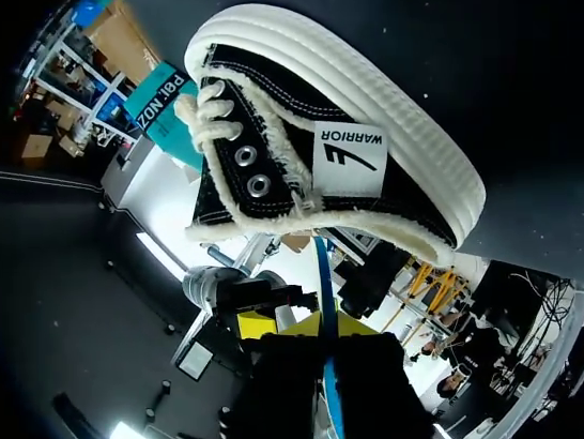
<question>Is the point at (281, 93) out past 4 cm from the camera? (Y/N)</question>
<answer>Y</answer>
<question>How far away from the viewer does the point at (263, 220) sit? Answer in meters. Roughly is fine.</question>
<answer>around 0.10 m</answer>
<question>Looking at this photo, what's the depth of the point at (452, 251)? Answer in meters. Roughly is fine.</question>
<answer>around 0.11 m</answer>
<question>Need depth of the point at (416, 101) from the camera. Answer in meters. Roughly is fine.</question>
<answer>around 0.09 m</answer>
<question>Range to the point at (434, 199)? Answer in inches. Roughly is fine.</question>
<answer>around 4 in</answer>
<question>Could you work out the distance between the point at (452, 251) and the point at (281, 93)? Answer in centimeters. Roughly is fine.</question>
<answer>around 13 cm</answer>
